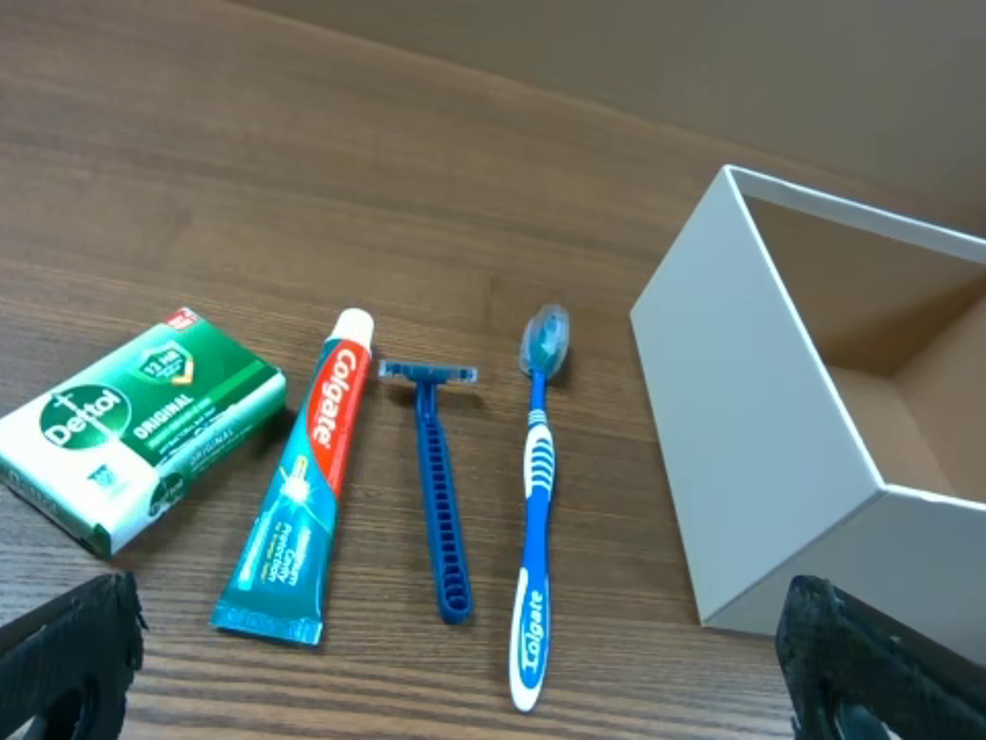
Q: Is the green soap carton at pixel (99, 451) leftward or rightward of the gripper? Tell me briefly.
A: The green soap carton? left.
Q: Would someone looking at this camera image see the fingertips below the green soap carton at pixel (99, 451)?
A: Yes.
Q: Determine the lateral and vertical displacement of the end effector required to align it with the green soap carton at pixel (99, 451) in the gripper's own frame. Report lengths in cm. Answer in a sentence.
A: Move the gripper 11.7 centimeters left and 4.5 centimeters down.
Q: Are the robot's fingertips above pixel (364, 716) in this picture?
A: Yes.
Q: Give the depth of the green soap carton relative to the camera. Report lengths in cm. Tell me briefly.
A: 21.4 centimeters, roughly.
